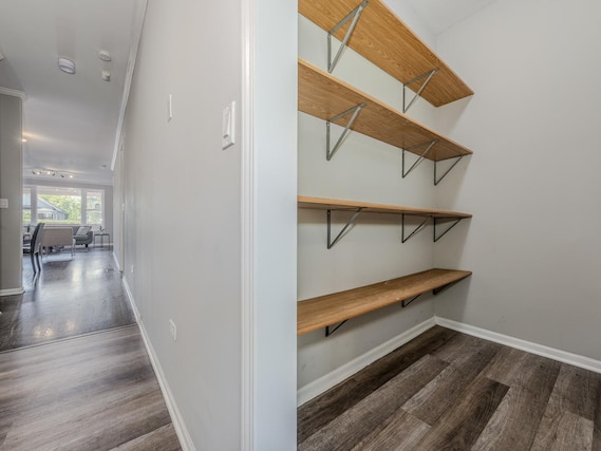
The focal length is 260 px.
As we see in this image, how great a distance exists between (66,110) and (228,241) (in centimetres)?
475

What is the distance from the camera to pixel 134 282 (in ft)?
8.64

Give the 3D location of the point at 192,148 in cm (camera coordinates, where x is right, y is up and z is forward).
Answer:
(-45, 32, 106)

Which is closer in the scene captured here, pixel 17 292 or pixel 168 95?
pixel 168 95

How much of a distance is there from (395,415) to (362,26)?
2.00 m

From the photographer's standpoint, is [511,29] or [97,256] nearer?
[511,29]

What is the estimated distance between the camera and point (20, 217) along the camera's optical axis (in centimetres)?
322

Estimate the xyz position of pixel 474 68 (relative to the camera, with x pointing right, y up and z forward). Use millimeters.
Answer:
(1397, 1266, 2110)

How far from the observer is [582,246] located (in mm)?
1694

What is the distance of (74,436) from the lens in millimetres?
1135

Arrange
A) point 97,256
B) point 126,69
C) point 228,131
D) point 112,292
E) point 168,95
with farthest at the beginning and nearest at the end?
point 97,256, point 112,292, point 126,69, point 168,95, point 228,131

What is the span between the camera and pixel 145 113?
2.07 m

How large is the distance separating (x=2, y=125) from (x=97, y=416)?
383 cm

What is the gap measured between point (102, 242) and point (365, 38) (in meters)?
11.4

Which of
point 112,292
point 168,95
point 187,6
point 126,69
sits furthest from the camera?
point 112,292

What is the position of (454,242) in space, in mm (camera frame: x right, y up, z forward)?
(1321, -144, 2251)

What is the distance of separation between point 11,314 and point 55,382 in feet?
5.80

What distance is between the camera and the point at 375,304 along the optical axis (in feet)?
4.31

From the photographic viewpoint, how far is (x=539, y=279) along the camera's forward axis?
1849 millimetres

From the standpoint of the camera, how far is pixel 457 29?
2.19 meters

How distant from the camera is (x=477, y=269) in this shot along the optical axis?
211 centimetres

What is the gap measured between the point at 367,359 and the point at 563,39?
2.47 metres

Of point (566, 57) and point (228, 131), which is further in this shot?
point (566, 57)
